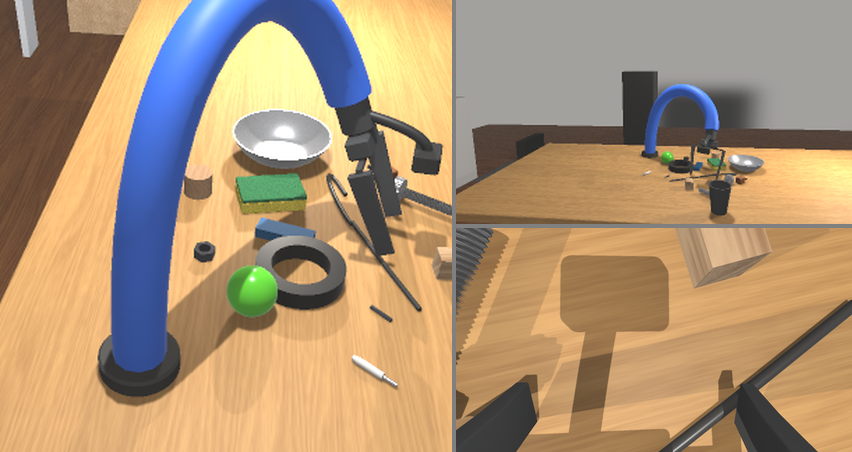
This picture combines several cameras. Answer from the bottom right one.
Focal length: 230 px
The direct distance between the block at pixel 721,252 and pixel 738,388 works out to 7.5cm.
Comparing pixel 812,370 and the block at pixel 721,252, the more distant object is pixel 812,370.
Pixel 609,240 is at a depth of 12.7cm.
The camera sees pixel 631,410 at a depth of 12.2cm.
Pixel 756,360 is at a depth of 13.0cm.
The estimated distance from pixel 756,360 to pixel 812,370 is 3.5cm.
